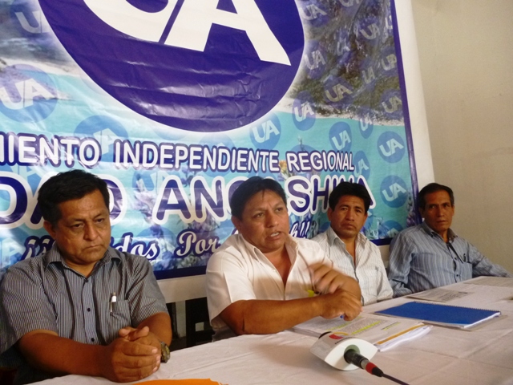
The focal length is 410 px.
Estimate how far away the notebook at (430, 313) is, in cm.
129.4
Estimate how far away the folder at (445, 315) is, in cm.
129.4
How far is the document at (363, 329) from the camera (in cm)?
118.0
